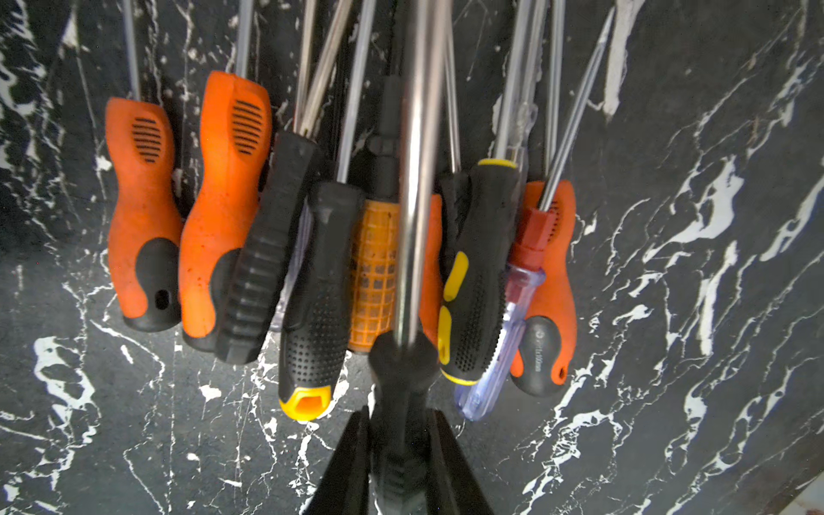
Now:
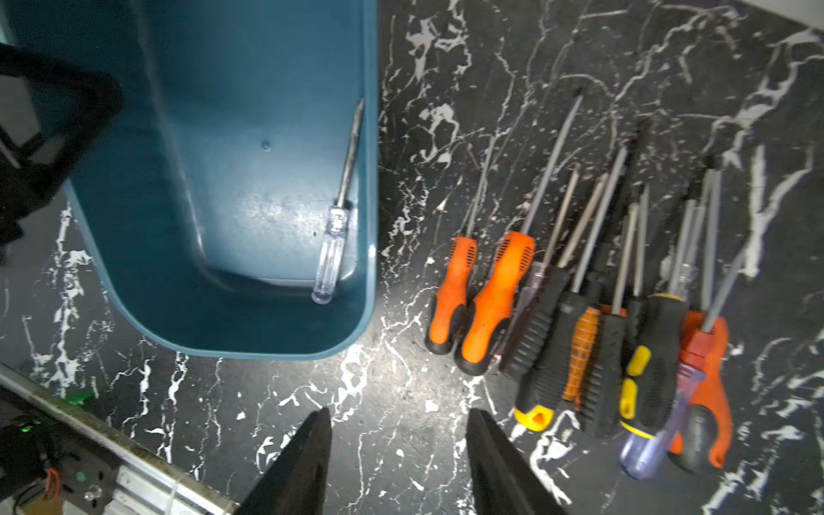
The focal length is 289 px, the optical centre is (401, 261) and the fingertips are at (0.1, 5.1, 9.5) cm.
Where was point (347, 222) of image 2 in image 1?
out of view
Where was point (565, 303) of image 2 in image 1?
[320, 204]
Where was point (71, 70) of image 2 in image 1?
out of view
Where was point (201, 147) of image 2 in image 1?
out of view
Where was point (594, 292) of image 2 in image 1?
[386, 174]
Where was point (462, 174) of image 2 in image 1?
out of view
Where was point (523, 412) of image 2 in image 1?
[284, 401]
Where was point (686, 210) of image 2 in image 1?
[521, 2]
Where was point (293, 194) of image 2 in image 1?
out of view
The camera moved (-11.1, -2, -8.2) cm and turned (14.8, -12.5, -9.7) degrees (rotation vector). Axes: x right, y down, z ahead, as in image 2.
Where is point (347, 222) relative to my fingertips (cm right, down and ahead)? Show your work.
In image 1: out of view, so can't triangulate
Depth by eye: about 22.3 cm
Right of the camera: about -4.1 cm
Down from the camera: about -2.7 cm
Offset = (right, down, depth) - fingertips = (-4.1, -2.7, 22.3) - (0.1, 5.1, 9.5) = (-4.2, -7.8, 12.8) cm
Is that point where the fingertips would close? no
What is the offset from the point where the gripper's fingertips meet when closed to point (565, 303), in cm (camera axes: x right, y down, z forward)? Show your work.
In image 1: (320, 204)
Lens distortion: small
Corrected for the turn = (320, 204) rotated by (-14.8, 12.5, 9.7) degrees = (390, 273)
Disparity in x = 390 - 565 = -175 px
Pixels from centre = 390 - 401 = -11 px
Depth = (focal length * move right - pixels from centre * move ahead) / disparity = (289 * (-11.1) - (-11) * (-8.2)) / (-175) = (-3207.9 - 90.2) / (-175) = -3298.1 / (-175) = 18.8 cm
Right of the camera: about 10.7 cm
Down from the camera: about 2.6 cm
Offset = (right, down, depth) - fingertips = (10.7, 2.6, 18.8) - (0.1, 5.1, 9.5) = (10.6, -2.5, 9.3) cm
Is that point where the fingertips would close? no
